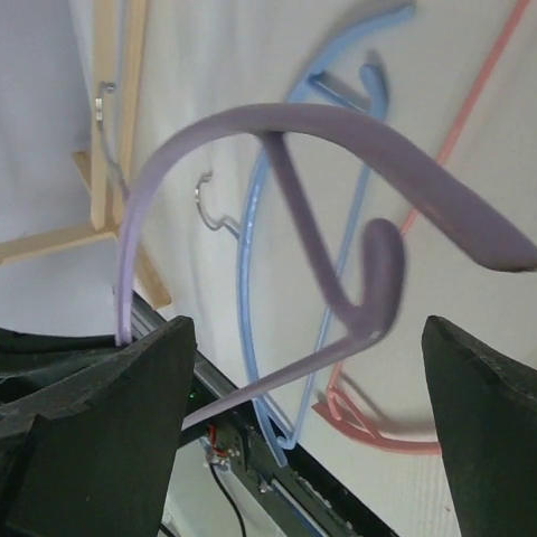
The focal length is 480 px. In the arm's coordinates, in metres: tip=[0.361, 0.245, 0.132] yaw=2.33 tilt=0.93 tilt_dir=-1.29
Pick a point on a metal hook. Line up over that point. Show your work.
Metal hook: pixel (225, 223)
Spot straight below the gripper: (518, 221)
Offset right in the image ≈ -0.265 m
Offset up in the image ≈ -0.090 m
Image right, in the arm's axes = (cos(yaw), sin(yaw)) = (cos(2.33), sin(2.33)) = (-0.688, 0.725)
Image up, in the arm's axes = (-sin(yaw), cos(yaw)) = (-0.725, -0.688)
Move = offset right × image right + offset up × image up = -0.265 × (-0.688, 0.725) + (-0.090) × (-0.725, -0.688) = (0.248, -0.130) m
Goal = tip + move = (0.361, 0.245) + (0.248, -0.130) = (0.609, 0.115) m
Distance to move = √(0.248² + (-0.130)²) = 0.280 m
Lined up already (within 0.02 m)? 0.280 ≥ 0.02, so no
